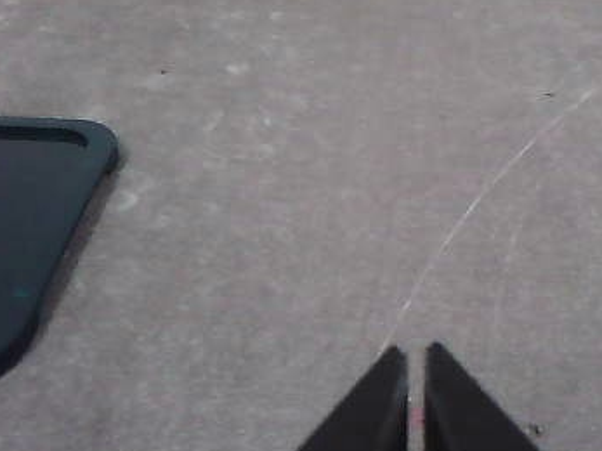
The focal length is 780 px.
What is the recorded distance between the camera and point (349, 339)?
286 mm

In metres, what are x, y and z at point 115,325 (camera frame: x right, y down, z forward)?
(-0.065, 0.035, 0.293)

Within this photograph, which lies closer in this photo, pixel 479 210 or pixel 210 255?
pixel 210 255

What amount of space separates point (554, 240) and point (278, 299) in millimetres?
125

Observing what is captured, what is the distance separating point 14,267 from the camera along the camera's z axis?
31.1 cm

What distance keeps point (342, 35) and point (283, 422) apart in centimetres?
31.0

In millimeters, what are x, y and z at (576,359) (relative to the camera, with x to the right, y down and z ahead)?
(100, 49, 278)

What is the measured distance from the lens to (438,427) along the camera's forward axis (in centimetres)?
9.6

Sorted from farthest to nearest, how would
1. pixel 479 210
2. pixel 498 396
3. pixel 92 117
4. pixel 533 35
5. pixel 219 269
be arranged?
pixel 533 35 > pixel 92 117 > pixel 479 210 > pixel 219 269 > pixel 498 396

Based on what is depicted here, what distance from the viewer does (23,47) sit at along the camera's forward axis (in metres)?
0.469

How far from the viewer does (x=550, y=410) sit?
0.851 feet

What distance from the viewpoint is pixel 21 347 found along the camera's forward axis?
28.0 cm

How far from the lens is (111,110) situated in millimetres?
416

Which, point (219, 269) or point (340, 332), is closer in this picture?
point (340, 332)

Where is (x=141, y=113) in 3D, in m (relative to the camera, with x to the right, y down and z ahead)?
(-0.081, -0.058, 0.413)

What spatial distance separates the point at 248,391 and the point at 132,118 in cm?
19.0

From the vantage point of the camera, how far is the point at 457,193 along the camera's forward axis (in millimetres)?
362

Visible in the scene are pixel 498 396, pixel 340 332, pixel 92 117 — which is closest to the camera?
pixel 498 396

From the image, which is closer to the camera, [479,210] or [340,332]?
[340,332]

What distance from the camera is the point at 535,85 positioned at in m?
0.455

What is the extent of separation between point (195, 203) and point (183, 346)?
85 mm

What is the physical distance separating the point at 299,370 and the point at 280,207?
0.316ft

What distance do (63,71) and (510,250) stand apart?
26.5 cm
